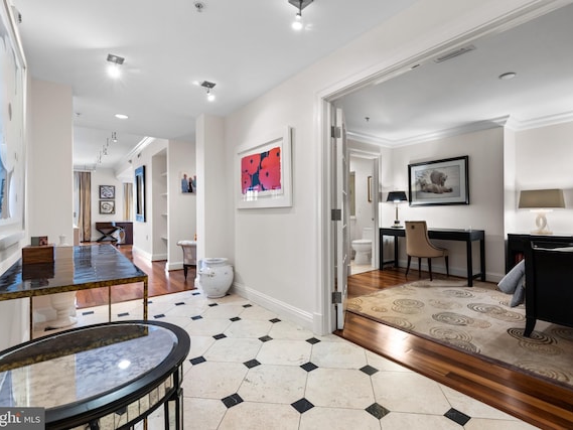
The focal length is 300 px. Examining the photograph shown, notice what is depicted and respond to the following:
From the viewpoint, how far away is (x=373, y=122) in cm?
446

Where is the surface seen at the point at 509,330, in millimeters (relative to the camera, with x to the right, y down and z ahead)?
(1934, 1004, 2575)

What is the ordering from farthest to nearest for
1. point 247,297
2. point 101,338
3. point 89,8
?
point 247,297 > point 89,8 > point 101,338

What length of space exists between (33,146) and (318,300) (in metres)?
2.97

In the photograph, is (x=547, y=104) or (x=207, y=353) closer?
(x=207, y=353)

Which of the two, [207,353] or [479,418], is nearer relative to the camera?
[479,418]

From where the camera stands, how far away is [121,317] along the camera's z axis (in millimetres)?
3105

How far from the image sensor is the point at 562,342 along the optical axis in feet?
7.58

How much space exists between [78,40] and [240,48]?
118cm

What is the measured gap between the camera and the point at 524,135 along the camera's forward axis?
14.3 feet

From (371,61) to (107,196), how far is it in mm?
11219

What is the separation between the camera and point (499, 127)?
13.9 feet

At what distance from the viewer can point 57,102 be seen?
3.06m

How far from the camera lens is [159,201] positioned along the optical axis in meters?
6.59

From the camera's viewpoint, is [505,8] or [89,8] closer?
[505,8]

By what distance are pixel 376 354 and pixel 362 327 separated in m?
0.50

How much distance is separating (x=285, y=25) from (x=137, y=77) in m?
1.59

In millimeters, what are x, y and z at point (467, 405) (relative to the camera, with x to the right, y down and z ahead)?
(986, 1033, 1619)

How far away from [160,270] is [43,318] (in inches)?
103

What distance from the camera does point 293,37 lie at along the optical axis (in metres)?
2.26

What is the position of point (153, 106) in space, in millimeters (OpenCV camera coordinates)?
(-1574, -1294, 3676)

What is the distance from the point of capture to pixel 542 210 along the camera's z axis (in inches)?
161

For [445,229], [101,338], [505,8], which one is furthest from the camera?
[445,229]
